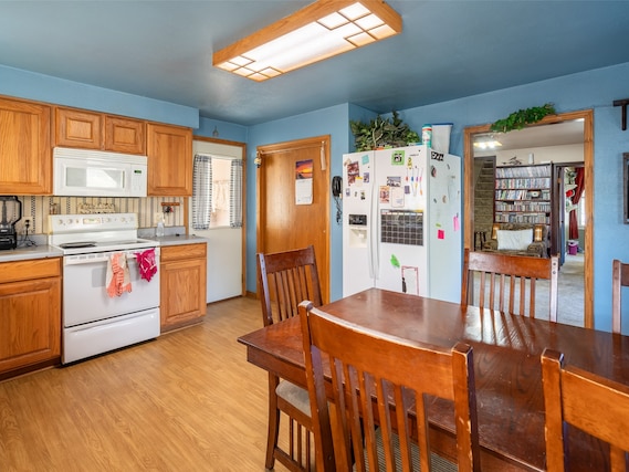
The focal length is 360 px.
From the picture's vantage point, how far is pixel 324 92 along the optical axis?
3.31 meters

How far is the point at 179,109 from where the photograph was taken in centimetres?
382

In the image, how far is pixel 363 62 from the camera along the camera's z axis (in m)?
2.63

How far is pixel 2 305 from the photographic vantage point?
2.60 metres

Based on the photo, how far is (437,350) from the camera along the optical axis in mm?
621

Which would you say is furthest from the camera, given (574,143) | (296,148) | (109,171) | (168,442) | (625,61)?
(574,143)

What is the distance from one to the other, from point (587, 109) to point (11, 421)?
4541 millimetres

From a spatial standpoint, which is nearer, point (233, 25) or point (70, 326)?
point (233, 25)

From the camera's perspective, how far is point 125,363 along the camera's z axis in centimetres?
297

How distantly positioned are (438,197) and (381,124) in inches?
36.5

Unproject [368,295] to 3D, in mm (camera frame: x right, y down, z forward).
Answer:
(300, 330, 1978)

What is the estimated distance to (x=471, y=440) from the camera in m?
0.63

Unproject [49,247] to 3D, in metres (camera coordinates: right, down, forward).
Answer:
(-2.27, 0.10, 3.08)

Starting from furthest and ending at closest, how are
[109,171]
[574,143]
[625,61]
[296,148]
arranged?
[574,143] → [296,148] → [109,171] → [625,61]

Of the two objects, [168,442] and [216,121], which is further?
[216,121]

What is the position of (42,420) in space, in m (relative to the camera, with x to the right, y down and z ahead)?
(-1.65, 1.12, 2.18)

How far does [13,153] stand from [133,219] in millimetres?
1161

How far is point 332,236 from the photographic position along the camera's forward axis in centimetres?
389

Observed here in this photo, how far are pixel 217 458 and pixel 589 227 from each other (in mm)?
3101

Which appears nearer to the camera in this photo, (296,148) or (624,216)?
(624,216)

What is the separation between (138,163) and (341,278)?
2.33 metres

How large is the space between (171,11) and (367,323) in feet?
6.41

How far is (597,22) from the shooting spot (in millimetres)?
2074
